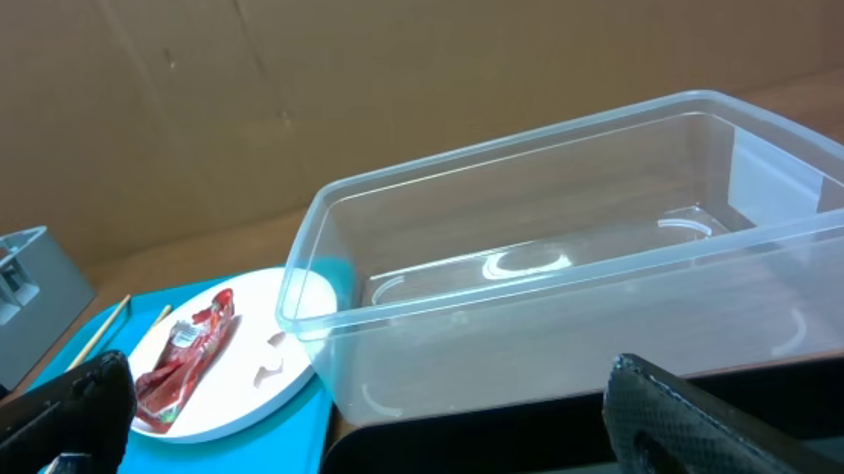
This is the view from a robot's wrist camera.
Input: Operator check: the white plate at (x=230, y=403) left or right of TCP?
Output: left
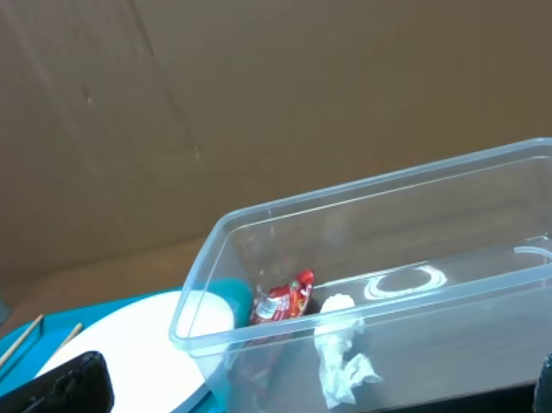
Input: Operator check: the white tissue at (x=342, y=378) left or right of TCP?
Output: right
